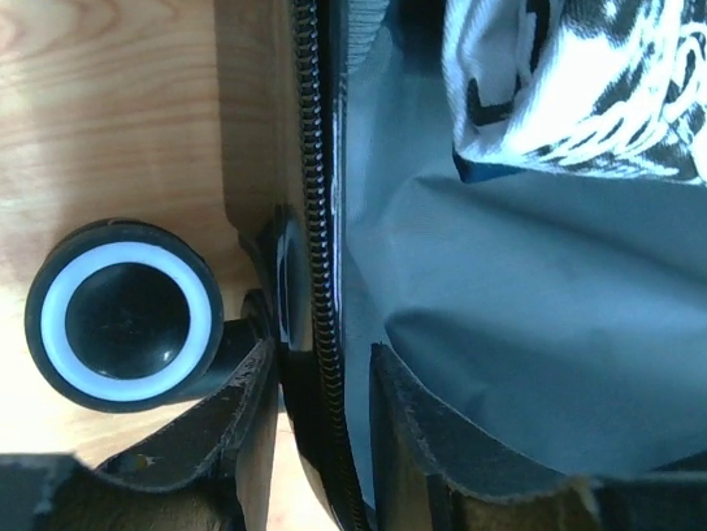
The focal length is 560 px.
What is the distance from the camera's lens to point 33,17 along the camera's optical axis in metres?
0.17

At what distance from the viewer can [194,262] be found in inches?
6.33

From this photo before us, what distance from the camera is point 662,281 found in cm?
23.8

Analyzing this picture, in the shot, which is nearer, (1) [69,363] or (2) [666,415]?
(1) [69,363]

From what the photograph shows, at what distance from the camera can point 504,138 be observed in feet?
0.41

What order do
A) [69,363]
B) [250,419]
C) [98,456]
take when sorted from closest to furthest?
[250,419], [69,363], [98,456]

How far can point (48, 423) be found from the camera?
19.9 cm

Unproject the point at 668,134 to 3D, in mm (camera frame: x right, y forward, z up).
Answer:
(71, 131, 30)

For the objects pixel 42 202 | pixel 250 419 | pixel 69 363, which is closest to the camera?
pixel 250 419

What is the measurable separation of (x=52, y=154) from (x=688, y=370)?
249 mm

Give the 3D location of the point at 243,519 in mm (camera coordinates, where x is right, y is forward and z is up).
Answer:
(-15, 73, -34)

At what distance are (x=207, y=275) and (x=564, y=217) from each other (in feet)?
0.47

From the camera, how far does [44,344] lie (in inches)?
5.78

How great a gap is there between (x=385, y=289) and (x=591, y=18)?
112mm

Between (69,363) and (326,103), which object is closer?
(326,103)

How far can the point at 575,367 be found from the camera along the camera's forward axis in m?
0.22

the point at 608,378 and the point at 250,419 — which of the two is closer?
the point at 250,419

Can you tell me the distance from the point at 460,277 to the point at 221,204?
93 mm

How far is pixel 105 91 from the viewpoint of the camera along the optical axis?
182mm

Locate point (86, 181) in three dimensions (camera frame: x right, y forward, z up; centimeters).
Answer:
(-9.0, 18.5, 2.8)

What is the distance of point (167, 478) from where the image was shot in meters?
0.06

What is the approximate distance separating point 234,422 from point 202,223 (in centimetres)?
12.8

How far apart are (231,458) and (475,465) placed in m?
0.03
